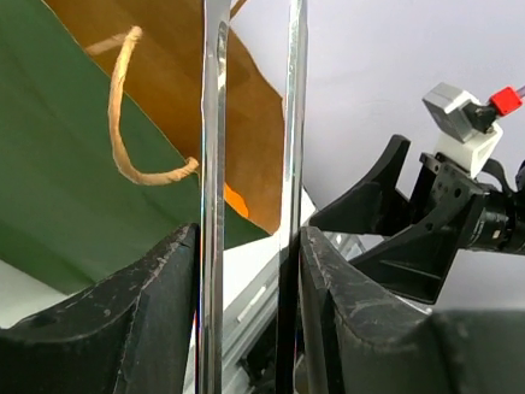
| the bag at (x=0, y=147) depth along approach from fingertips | 13.1 cm |
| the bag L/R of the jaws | left |
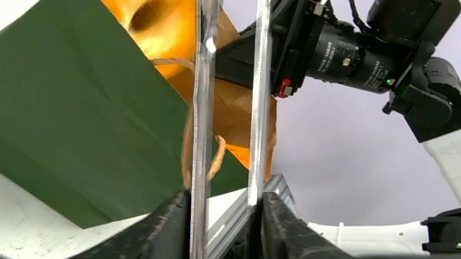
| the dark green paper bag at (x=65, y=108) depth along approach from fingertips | 13.4 cm |
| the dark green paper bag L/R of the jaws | left |
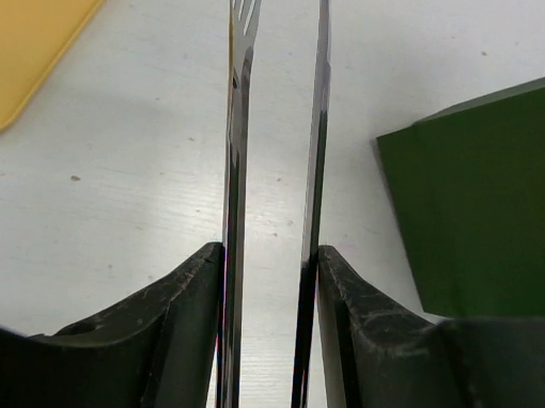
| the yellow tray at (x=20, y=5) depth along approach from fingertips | 26.7 cm |
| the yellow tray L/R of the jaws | left |
